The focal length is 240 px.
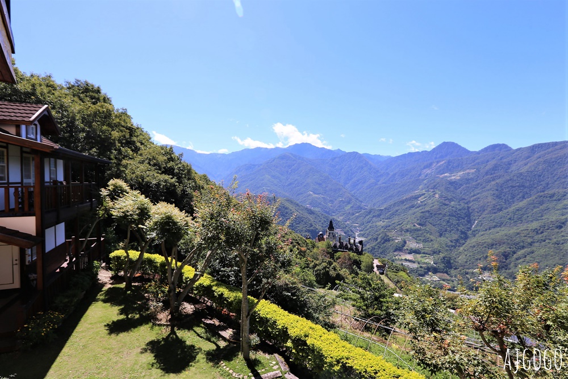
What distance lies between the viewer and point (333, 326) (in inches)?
517

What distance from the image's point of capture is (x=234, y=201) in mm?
8539

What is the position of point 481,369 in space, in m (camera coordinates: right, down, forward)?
(4.55, 4.15, 5.57)

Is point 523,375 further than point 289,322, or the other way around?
point 289,322

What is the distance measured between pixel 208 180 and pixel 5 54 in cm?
3745

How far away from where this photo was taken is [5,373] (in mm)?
6773

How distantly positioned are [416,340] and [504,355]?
2.07 meters

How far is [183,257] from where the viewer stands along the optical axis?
21000mm

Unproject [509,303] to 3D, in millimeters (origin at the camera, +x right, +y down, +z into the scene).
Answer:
(5647, 2841, 6055)

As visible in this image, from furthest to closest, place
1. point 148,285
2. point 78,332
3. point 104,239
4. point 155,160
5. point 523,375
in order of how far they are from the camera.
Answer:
1. point 155,160
2. point 104,239
3. point 148,285
4. point 78,332
5. point 523,375

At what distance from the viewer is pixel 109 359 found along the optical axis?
7.91m

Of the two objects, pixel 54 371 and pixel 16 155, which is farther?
pixel 16 155

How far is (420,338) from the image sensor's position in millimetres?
6570

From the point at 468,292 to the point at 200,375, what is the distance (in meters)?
8.63

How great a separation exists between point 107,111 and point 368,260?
238 ft

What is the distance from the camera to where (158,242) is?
10617mm

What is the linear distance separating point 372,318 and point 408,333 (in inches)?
417

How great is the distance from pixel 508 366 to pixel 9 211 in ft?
53.6

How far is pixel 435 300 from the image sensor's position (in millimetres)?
7371

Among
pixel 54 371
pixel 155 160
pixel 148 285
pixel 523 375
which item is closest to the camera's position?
pixel 523 375

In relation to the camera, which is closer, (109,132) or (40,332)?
(40,332)

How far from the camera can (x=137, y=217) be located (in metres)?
11.6

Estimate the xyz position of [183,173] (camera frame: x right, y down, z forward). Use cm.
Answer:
(-1213, -196, 2922)
